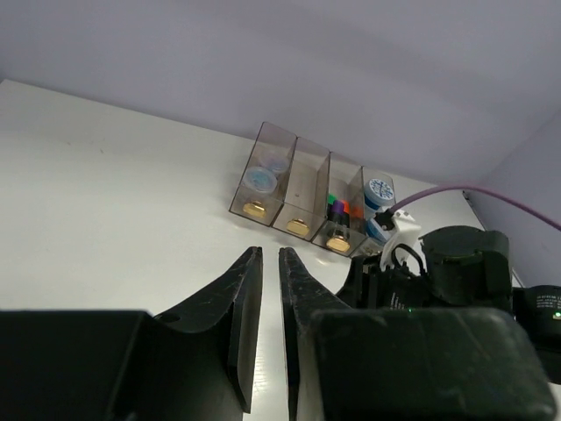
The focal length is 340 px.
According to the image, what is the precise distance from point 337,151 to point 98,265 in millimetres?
581

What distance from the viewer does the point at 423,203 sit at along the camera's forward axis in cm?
86.1

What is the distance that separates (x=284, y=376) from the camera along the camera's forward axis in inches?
17.49

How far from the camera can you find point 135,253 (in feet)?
1.561

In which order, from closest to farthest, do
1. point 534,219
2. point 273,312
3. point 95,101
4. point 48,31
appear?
point 273,312, point 48,31, point 95,101, point 534,219

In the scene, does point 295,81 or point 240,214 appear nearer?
point 240,214

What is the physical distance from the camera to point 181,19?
0.569 meters

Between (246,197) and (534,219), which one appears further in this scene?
(534,219)

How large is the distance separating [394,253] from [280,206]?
0.237 meters

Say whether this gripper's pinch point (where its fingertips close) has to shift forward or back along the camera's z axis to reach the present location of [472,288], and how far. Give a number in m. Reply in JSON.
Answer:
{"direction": "forward", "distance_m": 0.140}

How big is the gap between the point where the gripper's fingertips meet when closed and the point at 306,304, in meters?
0.068

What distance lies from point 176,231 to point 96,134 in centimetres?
24.1

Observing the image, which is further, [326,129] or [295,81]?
[326,129]

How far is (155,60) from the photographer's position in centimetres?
61.2

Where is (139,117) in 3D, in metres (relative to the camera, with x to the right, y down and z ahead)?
(-0.279, -0.190, 0.664)

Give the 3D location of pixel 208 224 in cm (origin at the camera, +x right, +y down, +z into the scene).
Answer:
(-12.1, 1.5, 55.7)

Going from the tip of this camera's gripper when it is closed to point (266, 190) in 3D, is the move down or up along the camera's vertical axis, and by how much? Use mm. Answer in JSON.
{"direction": "up", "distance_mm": 59}

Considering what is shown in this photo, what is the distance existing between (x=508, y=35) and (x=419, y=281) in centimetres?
60.8

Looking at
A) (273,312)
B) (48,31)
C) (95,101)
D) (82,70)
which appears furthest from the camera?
(95,101)

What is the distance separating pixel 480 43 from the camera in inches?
26.38

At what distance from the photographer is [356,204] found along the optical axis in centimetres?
69.9

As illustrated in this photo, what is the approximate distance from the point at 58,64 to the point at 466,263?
70.0 centimetres

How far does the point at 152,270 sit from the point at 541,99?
915mm

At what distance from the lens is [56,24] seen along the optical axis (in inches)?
21.66

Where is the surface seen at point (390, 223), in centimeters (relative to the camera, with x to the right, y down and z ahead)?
(12.4, 0.9, 39.4)

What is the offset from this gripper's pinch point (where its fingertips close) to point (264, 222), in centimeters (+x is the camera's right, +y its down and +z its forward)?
(-2.7, -0.4, 45.2)

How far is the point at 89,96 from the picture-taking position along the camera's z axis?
0.644 metres
